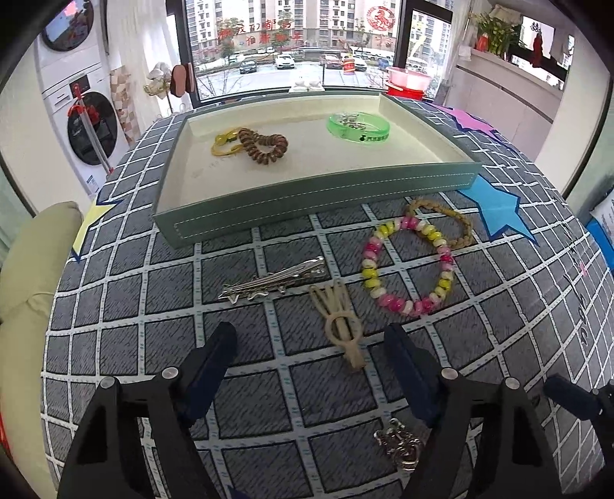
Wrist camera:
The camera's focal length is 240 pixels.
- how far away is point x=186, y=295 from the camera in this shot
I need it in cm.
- 13.3 cm
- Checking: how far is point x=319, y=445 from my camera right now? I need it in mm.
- 88 mm
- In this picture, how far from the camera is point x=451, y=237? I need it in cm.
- 16.2 cm
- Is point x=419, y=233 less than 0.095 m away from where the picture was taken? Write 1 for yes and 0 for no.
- 0
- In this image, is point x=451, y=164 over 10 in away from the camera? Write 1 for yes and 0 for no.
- 0
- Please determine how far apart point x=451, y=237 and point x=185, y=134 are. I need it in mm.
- 298 mm
